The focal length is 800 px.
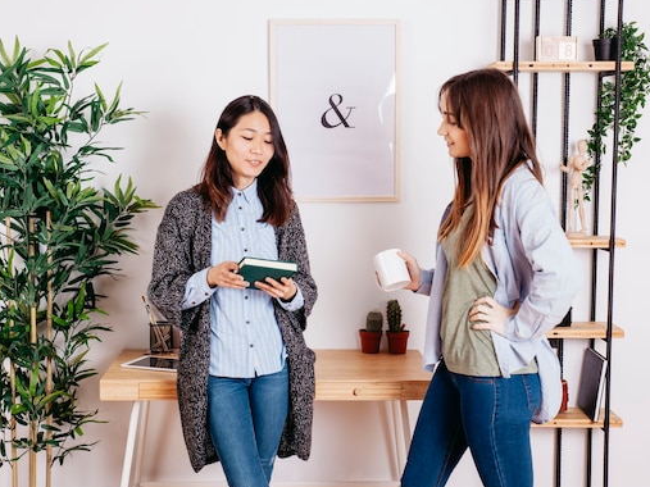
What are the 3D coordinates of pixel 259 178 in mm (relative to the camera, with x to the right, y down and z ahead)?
(-183, -181, 2224)

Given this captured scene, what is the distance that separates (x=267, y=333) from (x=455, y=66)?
47.8 inches

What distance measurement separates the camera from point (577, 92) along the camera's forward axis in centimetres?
277

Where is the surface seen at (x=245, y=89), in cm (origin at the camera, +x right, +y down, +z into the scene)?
(-27, -53, 275)

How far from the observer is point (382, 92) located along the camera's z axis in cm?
273

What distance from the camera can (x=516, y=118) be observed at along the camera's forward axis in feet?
5.94

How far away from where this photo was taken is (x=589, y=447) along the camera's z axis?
283 cm

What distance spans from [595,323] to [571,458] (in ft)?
1.68

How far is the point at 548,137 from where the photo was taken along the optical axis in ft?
9.11

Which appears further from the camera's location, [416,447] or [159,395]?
[159,395]

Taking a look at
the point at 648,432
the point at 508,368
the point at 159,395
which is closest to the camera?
the point at 508,368

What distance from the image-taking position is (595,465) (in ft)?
9.44

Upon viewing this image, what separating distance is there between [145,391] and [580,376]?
152cm

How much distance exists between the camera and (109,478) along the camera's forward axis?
2899 millimetres

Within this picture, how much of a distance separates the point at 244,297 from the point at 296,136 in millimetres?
815

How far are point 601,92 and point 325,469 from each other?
1.65 meters

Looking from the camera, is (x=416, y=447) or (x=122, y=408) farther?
(x=122, y=408)

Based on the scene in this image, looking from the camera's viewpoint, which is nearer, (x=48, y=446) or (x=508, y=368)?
(x=508, y=368)

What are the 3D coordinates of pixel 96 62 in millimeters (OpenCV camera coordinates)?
(-715, -568, 2494)

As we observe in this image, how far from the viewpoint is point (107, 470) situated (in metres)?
2.89

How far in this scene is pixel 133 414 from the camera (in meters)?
2.47

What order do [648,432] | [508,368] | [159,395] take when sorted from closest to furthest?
[508,368] < [159,395] < [648,432]

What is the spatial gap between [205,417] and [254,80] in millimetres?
1211
